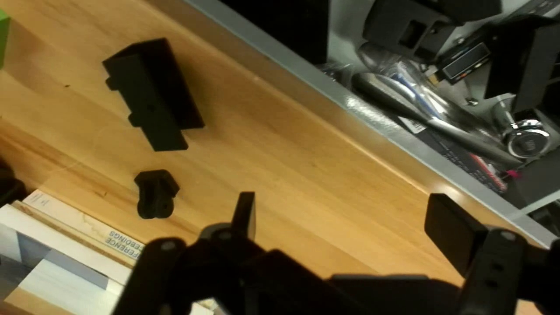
From this vantage point, how far off is the spot at x=69, y=39?
a. 48.6 cm
b. 94.7 cm
c. 24.9 cm
c. 24.9 cm
Compute the depth of the spot at x=338, y=111 in camera coordinates.
a. 26.4 cm
b. 13.6 cm
c. 3.6 cm
d. 7.0 cm
a. 26.4 cm
distance camera the spot at x=94, y=58
a. 13.6 cm
b. 25.5 cm
b. 25.5 cm
please estimate depth for the spot at x=244, y=245
a. 5.1 cm
b. 10.9 cm
b. 10.9 cm
How much distance lies between the spot at x=338, y=111 and the spot at x=244, y=245, point to point?
a. 39.3 cm
b. 17.9 cm
b. 17.9 cm
Let me know the depth of the spot at x=439, y=43.
a. 31.7 cm
b. 16.1 cm
c. 62.6 cm
a. 31.7 cm
Tell me the distance between the spot at x=383, y=220 and the spot at x=69, y=39.
a. 76.3 cm
b. 30.3 cm
c. 19.0 cm
d. 48.1 cm
b. 30.3 cm
Give me the depth of the spot at x=383, y=220.
a. 76.6 cm
b. 29.6 cm
c. 47.6 cm
b. 29.6 cm
